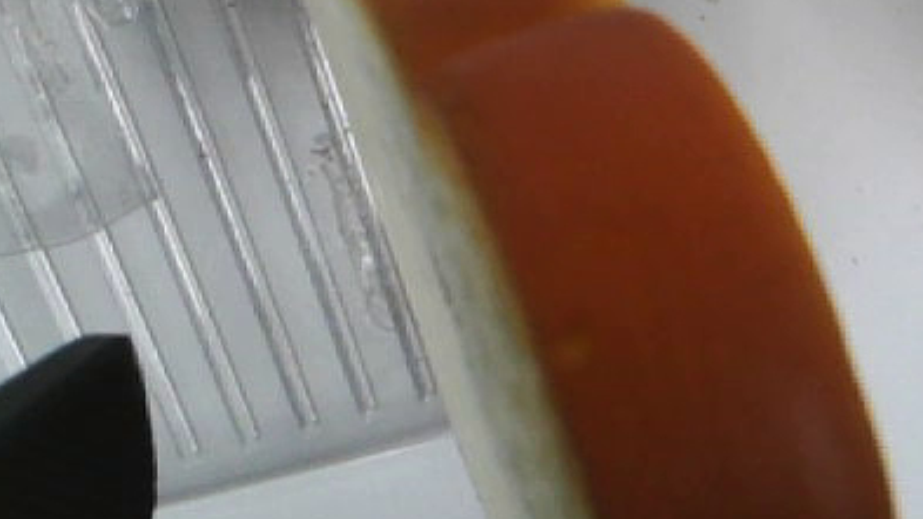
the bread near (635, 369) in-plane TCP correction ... 0.001 metres right and 0.035 metres up
